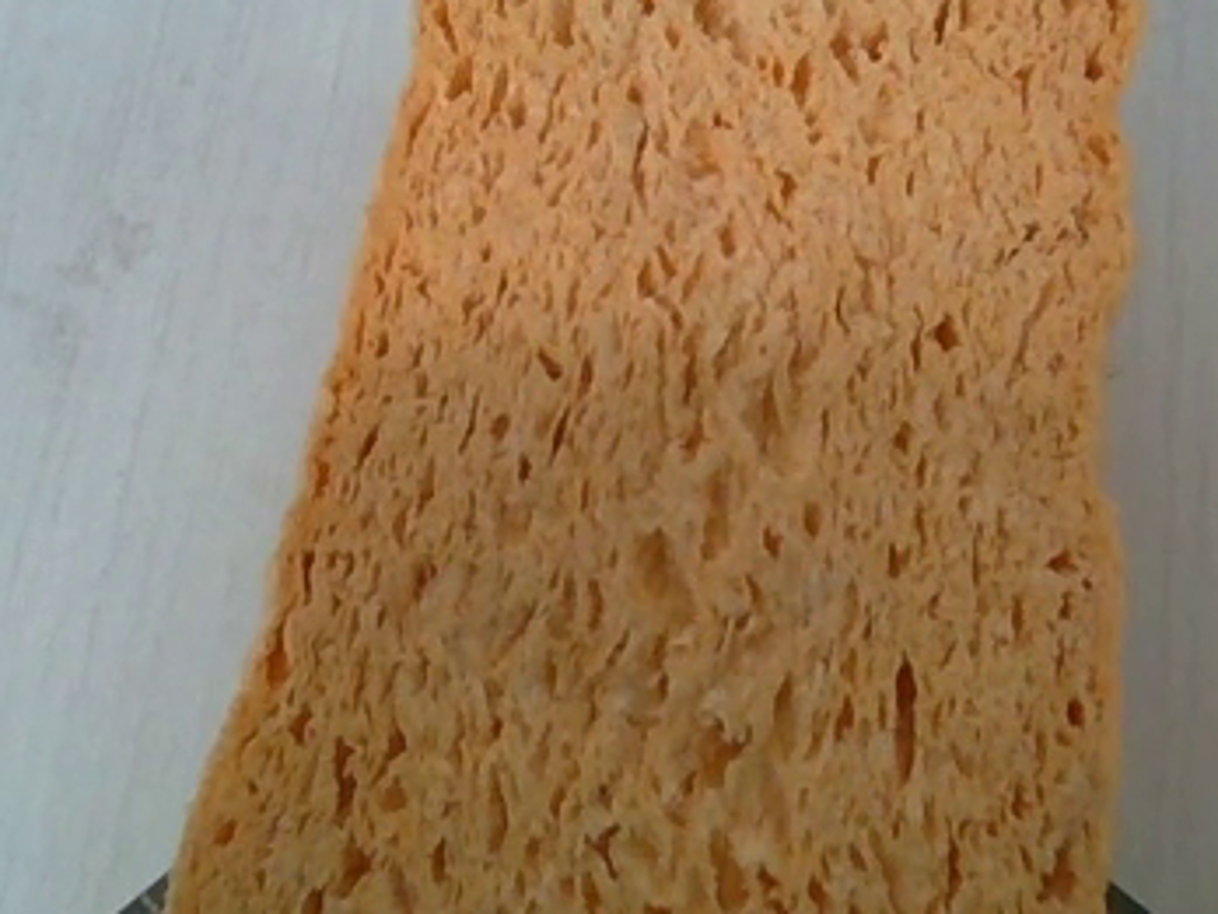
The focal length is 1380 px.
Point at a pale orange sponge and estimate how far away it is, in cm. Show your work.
Position in the image: (694, 495)
Opposite edges: (305, 467), (1102, 495)
Apparent size = sqrt((1102 - 305)^2 + (495 - 467)^2) = 797 px
Real size ≈ 4.6 cm
Depth = focal length * real size / apparent size = 1380 * 4.6 / 797 = 8.0 cm
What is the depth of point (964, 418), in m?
0.079
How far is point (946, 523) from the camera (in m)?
0.078
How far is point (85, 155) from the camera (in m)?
0.123
